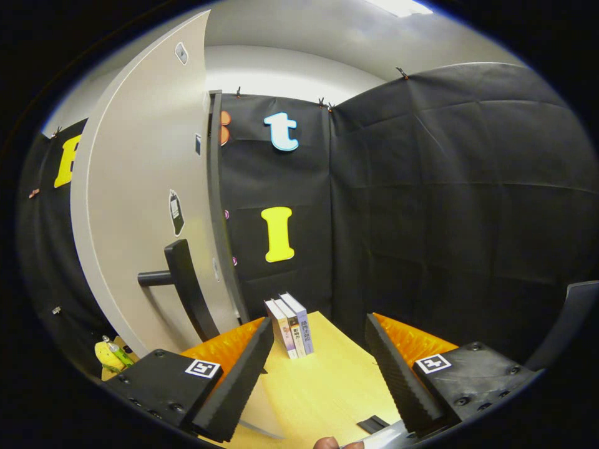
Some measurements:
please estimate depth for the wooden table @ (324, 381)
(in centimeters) approximately 46.1 centimeters
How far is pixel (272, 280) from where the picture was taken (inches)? approximately 41.8 inches
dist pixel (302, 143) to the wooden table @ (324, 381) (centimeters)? approximately 126.2 centimeters
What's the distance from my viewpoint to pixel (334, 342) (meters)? approximately 0.685 meters
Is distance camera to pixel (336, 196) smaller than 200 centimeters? yes
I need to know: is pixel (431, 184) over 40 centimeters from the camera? yes
